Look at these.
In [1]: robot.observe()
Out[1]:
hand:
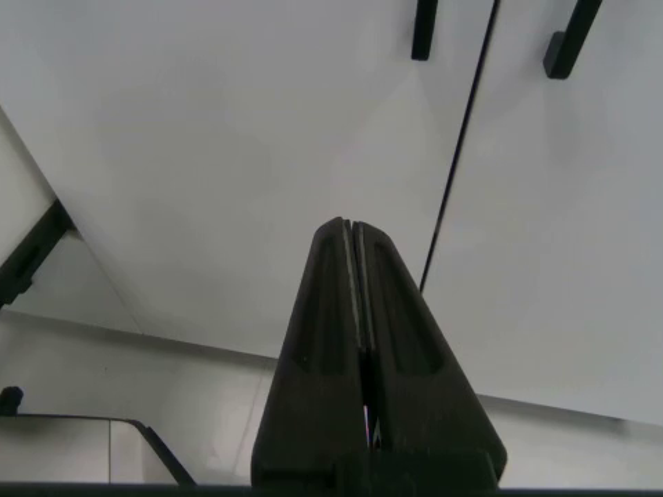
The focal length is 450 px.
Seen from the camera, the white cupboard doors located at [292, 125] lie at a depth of 346mm.
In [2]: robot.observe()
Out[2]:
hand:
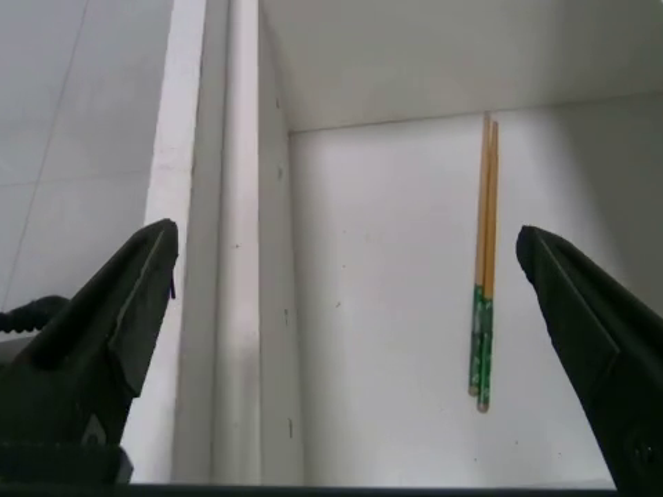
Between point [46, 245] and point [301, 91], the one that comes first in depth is point [301, 91].
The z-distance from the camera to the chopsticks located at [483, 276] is 329mm.
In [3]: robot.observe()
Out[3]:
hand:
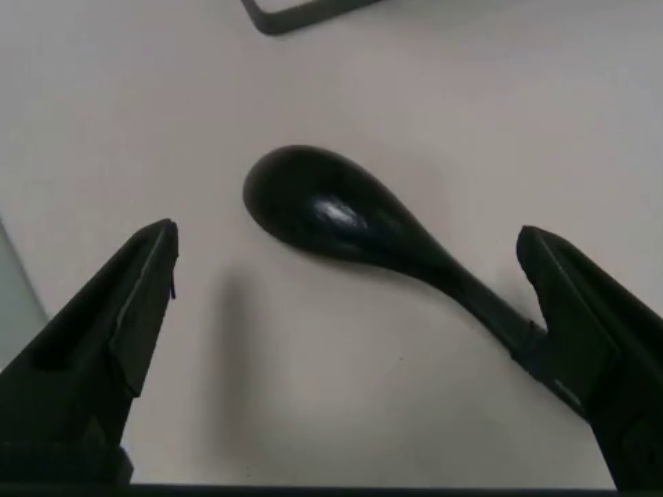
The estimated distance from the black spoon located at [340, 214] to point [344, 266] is 31mm.
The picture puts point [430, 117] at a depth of 224mm.
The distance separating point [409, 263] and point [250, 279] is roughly 64mm.
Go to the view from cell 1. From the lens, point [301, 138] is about 356mm away.
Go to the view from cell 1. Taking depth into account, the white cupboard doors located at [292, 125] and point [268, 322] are 327mm apart.
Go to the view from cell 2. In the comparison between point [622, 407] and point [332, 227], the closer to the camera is point [622, 407].
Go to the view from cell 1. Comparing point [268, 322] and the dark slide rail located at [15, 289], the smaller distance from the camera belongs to the dark slide rail located at [15, 289].
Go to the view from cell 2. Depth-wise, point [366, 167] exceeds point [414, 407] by 89mm.
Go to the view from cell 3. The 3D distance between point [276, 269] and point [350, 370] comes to 51mm.
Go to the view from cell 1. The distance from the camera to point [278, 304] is 558mm.
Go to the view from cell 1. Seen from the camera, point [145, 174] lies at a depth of 417mm.
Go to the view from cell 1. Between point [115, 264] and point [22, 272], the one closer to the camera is point [22, 272].
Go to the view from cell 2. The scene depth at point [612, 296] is 95mm.
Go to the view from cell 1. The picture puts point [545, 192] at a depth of 354mm.
